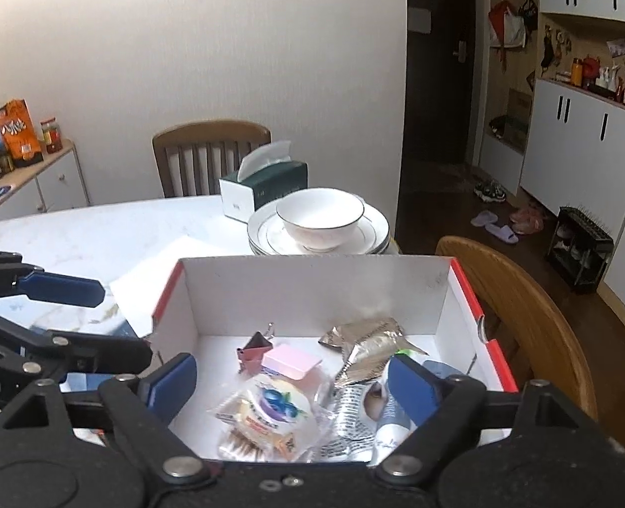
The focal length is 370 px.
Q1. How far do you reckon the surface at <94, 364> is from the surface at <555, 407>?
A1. 0.168 m

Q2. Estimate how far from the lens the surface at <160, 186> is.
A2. 1.370 m

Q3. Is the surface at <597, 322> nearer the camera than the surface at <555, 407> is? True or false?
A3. false

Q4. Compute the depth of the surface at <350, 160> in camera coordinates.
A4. 1.396 m

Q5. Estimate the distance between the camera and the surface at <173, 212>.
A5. 0.688 m

